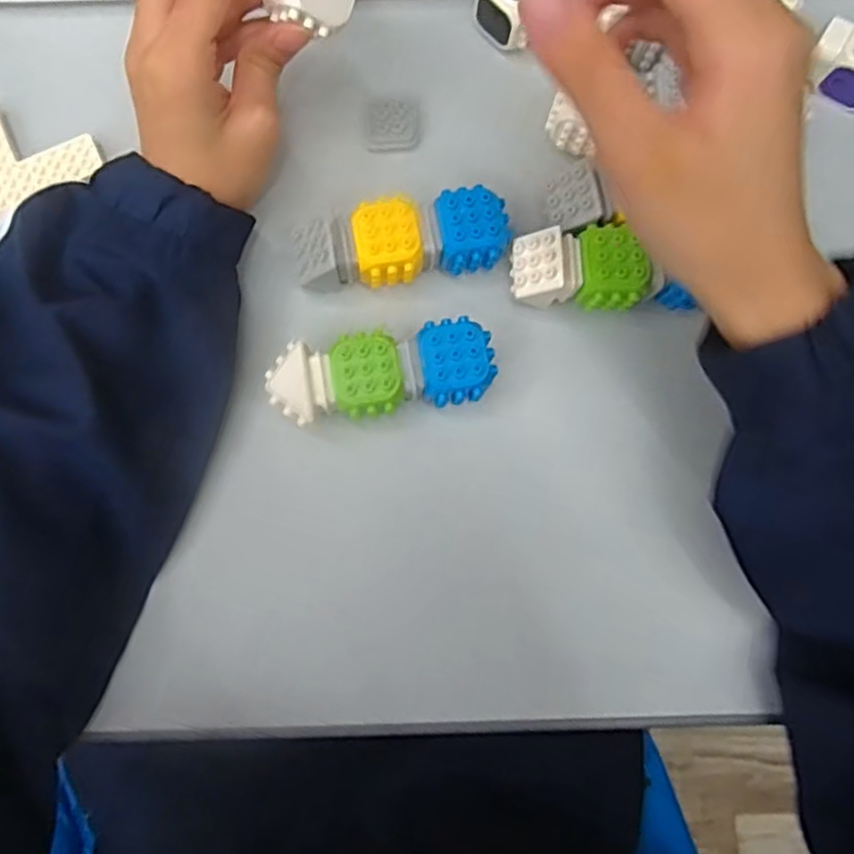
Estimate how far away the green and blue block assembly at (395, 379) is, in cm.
33.0
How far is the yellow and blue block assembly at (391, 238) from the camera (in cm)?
34.5
